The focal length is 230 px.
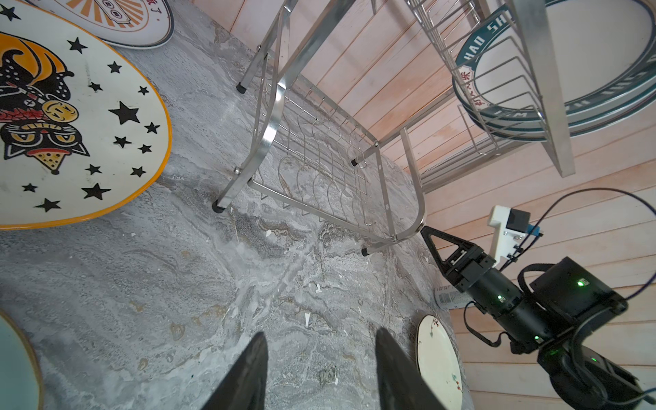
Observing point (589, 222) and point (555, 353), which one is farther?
point (589, 222)

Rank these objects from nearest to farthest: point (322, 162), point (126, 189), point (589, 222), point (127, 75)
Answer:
point (126, 189) → point (127, 75) → point (322, 162) → point (589, 222)

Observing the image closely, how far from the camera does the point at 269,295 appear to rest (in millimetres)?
313

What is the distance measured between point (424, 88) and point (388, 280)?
1.587 feet

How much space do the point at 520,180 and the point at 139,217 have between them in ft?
3.052

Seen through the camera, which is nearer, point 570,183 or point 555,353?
point 555,353

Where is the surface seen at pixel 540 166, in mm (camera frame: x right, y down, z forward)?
(644, -123, 677)

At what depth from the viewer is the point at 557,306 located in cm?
29.6

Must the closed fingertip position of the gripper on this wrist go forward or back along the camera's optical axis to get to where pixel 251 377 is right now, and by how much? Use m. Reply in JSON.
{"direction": "back", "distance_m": 0.022}

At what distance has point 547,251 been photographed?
619 mm

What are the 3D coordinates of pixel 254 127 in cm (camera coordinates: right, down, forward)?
(-10.9, -12.7, 37.2)

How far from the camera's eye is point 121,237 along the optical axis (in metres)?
0.229

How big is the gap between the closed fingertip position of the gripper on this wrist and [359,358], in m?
0.346

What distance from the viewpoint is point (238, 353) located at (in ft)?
0.862

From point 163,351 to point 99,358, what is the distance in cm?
4.6

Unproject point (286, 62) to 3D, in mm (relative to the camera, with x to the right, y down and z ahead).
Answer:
(-40, -155, 256)

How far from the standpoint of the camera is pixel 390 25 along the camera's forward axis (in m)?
0.494

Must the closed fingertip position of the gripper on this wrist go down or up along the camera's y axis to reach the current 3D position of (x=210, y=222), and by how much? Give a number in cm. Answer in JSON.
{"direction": "up", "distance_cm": 3.8}

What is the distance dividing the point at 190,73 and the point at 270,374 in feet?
1.362

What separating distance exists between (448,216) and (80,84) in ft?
3.061

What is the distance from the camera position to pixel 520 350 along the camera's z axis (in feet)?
1.079

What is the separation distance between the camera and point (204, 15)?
423 mm

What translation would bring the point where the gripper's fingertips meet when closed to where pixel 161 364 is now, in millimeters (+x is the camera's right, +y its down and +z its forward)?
(-149, 83, 121)

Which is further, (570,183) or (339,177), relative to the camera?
(570,183)

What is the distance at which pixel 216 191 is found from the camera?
0.315m

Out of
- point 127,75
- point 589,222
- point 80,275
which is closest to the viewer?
point 80,275

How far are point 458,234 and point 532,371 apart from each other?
1.219ft
